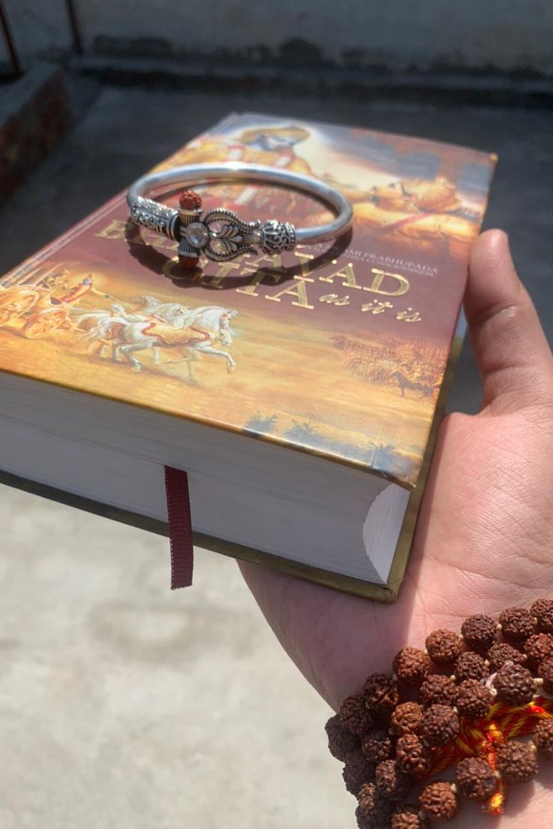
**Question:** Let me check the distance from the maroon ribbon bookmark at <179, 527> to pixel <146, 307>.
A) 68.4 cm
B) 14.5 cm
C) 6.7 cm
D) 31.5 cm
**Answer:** C) 6.7 cm

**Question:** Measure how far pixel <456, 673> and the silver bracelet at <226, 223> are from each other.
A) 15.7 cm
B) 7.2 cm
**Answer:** A) 15.7 cm

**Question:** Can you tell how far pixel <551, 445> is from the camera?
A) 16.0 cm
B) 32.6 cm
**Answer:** B) 32.6 cm

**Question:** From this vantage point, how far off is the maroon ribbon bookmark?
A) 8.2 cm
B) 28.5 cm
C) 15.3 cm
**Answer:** B) 28.5 cm

